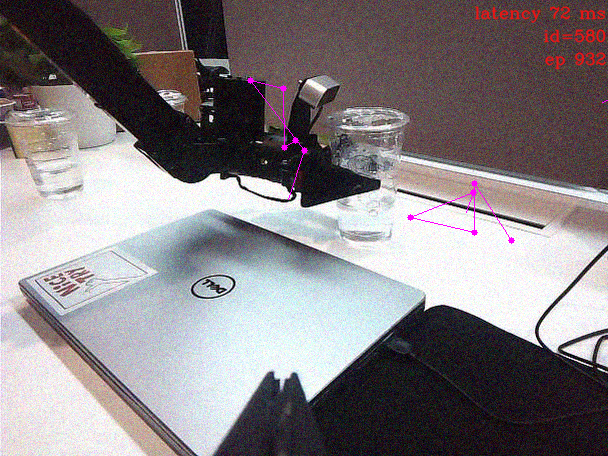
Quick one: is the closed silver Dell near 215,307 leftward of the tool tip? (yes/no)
yes
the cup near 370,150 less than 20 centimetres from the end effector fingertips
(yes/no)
no
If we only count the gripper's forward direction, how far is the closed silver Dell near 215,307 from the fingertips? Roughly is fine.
23 centimetres
